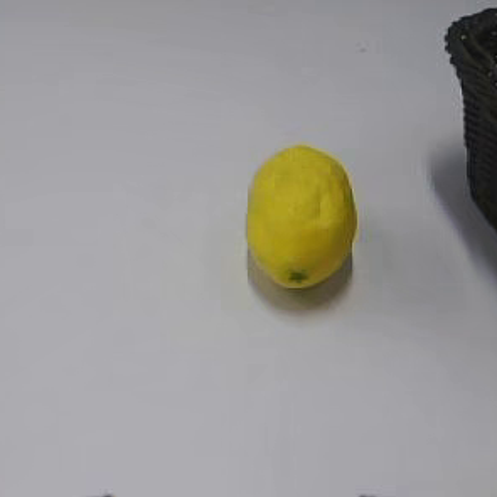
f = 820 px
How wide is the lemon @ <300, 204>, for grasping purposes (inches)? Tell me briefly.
The real width of the lemon @ <300, 204> is roughly 2 inches.
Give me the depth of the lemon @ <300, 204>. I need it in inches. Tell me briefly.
The camera is separated from the lemon @ <300, 204> by 16 inches.
